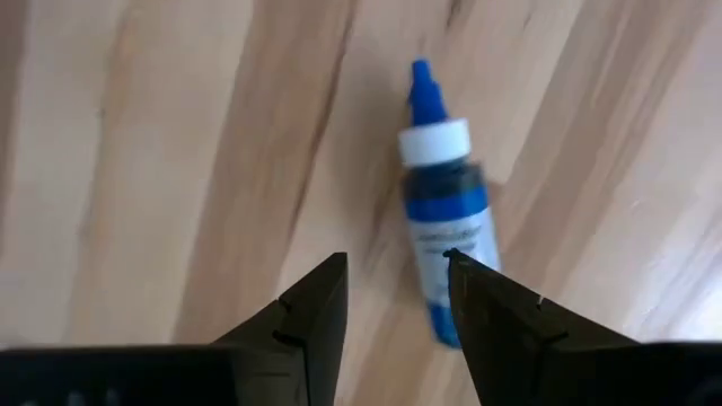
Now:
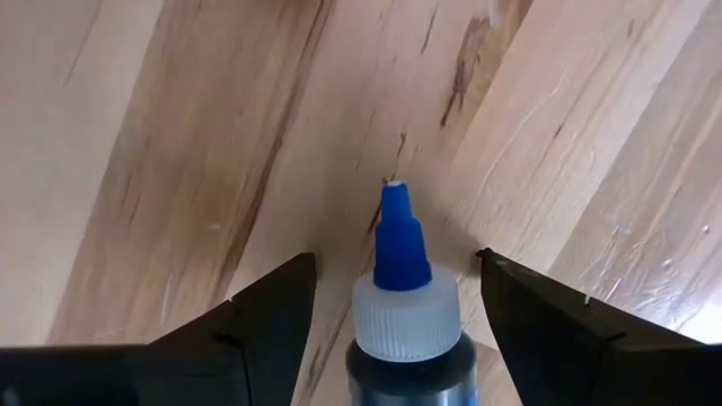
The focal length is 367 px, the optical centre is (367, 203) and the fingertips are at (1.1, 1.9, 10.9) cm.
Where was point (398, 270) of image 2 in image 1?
[428, 111]
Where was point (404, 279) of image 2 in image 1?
[432, 116]
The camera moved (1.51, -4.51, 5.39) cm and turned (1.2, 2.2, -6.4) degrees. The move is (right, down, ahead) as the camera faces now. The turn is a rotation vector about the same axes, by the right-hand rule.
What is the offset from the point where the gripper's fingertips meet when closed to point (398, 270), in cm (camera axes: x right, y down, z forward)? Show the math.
In image 1: (428, 111)
Lens distortion: small
With the camera's turn undone = (428, 111) rotated by (-1.2, -2.2, 6.4) degrees = (423, 126)
Parallax in y = 126 - 270 = -144 px
Pixels from centre = 126 - 203 = -77 px
Depth = (focal length × move down - pixels from centre × move ahead) / parallax = (367 × (-4.51) - (-77) × 5.39) / (-144) = (-1655.17 - (-415.03)) / (-144) = -1240.14 / (-144) = 8.6 cm
Right of the camera = (x - centre x) × depth / focal length = (398 - 367) × 8.6 / 367 = 0.7 cm
Down from the camera = (y - centre y) × depth / focal length = (270 - 203) × 8.6 / 367 = 1.6 cm
From the fingertips = (right, down, depth) - fingertips = (0.7, 1.6, 8.6) - (1.1, 1.9, 10.9) = (-0.4, -0.3, -2.3) cm
Between the fingers? maybe
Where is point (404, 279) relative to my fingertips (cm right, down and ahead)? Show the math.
In image 1: (432, 116)
Lens distortion: small
With the camera's turn undone = (432, 116) rotated by (-1.2, -2.2, 6.4) degrees = (426, 132)
Parallax in y = 132 - 279 = -147 px
Pixels from centre = 132 - 203 = -71 px
Depth = (focal length × move down - pixels from centre × move ahead) / parallax = (367 × (-4.51) - (-71) × 5.39) / (-147) = (-1655.17 - (-382.69)) / (-147) = -1272.48 / (-147) = 8.7 cm
Right of the camera = (x - centre x) × depth / focal length = (404 - 367) × 8.7 / 367 = 0.9 cm
Down from the camera = (y - centre y) × depth / focal length = (279 - 203) × 8.7 / 367 = 1.8 cm
From the fingertips = (right, down, depth) - fingertips = (0.9, 1.8, 8.7) - (1.1, 1.9, 10.9) = (-0.2, -0.1, -2.2) cm
Between the fingers? yes
